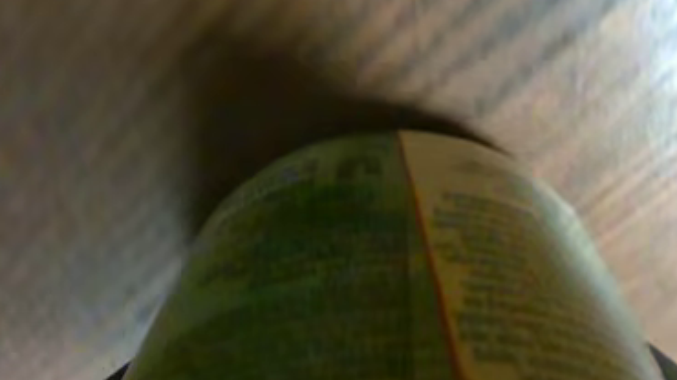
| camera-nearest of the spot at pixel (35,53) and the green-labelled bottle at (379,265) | The green-labelled bottle at (379,265). |
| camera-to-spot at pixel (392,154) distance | 79 mm. |
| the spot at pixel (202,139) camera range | 92 mm. |
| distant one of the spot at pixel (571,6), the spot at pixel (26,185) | The spot at pixel (26,185). |
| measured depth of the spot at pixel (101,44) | 85 mm. |
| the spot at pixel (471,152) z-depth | 84 mm. |
